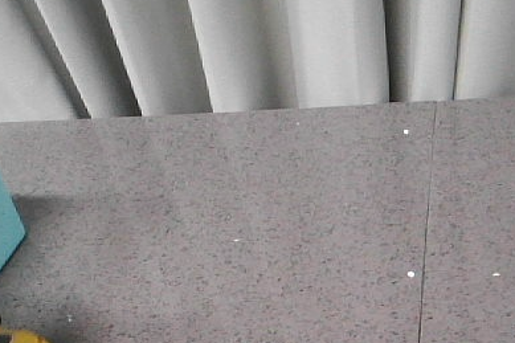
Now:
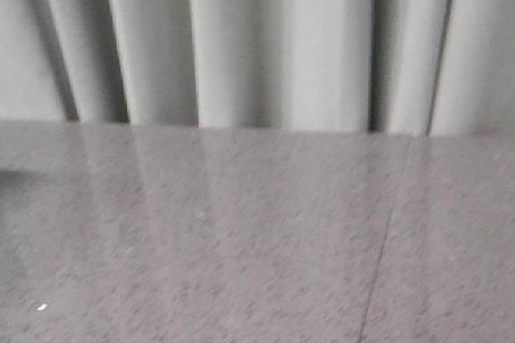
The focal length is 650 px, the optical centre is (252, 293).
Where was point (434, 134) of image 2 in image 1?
[460, 98]
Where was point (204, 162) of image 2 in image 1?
[227, 164]
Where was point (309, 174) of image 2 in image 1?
[336, 171]
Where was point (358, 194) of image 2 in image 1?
[389, 194]
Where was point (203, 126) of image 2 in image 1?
[217, 112]
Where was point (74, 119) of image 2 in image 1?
[85, 117]
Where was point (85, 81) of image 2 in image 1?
[88, 78]
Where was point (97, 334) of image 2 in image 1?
out of view
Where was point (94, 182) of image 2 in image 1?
[122, 204]
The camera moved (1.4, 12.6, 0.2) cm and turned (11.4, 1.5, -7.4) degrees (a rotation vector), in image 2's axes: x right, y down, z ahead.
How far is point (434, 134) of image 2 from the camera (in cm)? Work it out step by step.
In image 1: (460, 98)
Lens distortion: small
Corrected for the turn = (460, 98) rotated by (-11.4, -1.5, 7.4) degrees = (449, 259)
Parallax in y = 259 - 134 = 125 px
Pixels from centre = 259 - 293 = -34 px
Depth = (focal length * move down - pixels from centre * move ahead) / parallax = (650 * 12.6 - (-34) * 0.2) / 125 = (8190 - (-6.8)) / 125 = 8196.8 / 125 = 65.6 cm
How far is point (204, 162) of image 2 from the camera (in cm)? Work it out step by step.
In image 1: (227, 164)
Lens distortion: small
Corrected for the turn = (227, 164) rotated by (-11.4, -1.5, 7.4) degrees = (219, 291)
Parallax in y = 291 - 162 = 129 px
Pixels from centre = 291 - 293 = -2 px
Depth = (focal length * move down - pixels from centre * move ahead) / parallax = (650 * 12.6 - (-2) * 0.2) / 129 = (8190 - (-0.4)) / 129 = 8190.4 / 129 = 63.5 cm
